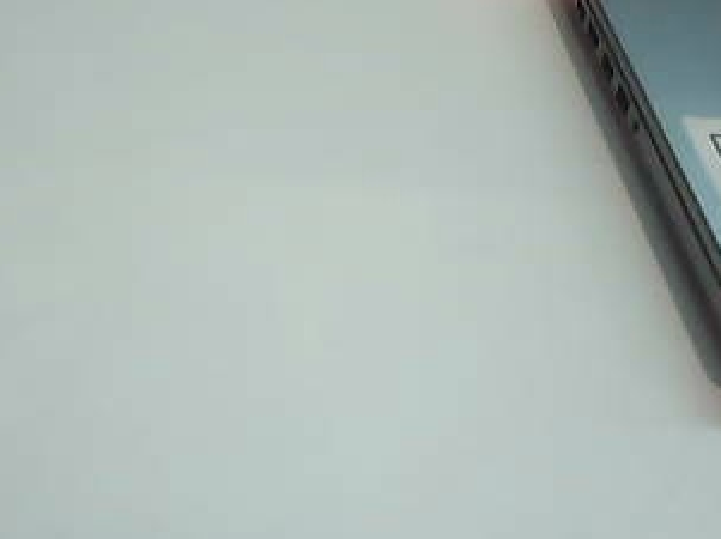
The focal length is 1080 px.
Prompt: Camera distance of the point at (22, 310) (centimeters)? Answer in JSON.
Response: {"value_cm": 28.2}

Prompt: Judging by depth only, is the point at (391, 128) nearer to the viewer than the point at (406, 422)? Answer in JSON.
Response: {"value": false}

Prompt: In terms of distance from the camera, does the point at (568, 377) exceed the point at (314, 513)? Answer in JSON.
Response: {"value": true}

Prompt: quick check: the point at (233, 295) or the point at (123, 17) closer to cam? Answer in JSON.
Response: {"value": "point at (233, 295)"}

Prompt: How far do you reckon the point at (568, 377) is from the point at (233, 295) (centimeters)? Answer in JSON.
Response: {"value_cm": 9.0}

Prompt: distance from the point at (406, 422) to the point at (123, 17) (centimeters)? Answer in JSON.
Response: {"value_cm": 21.0}

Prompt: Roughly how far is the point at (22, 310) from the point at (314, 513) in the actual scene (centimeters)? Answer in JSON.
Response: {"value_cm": 9.6}

